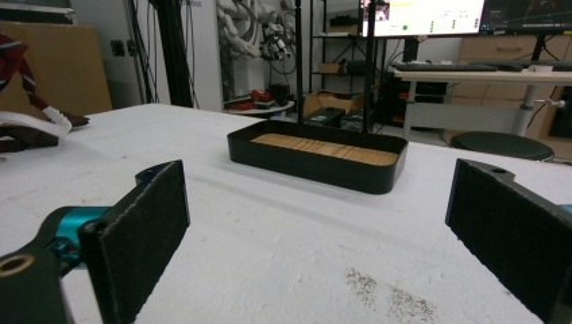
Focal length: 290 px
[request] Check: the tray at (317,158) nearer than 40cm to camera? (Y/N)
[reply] Y.
